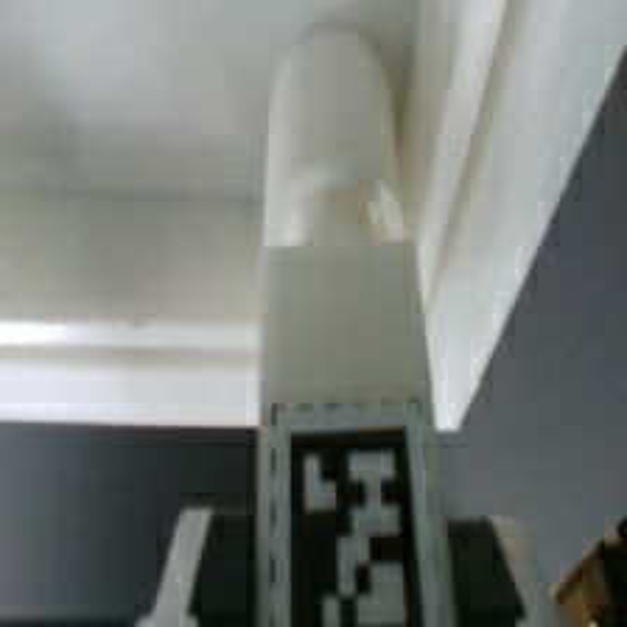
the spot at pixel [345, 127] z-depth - 0.103 meters
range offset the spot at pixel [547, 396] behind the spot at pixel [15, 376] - 0.080 meters
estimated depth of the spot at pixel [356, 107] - 0.105 meters
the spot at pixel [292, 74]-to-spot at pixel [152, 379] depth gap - 0.021 meters
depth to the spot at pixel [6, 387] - 0.132 meters
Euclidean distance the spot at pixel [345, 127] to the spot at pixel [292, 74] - 0.018 meters
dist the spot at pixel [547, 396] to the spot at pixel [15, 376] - 0.212 meters
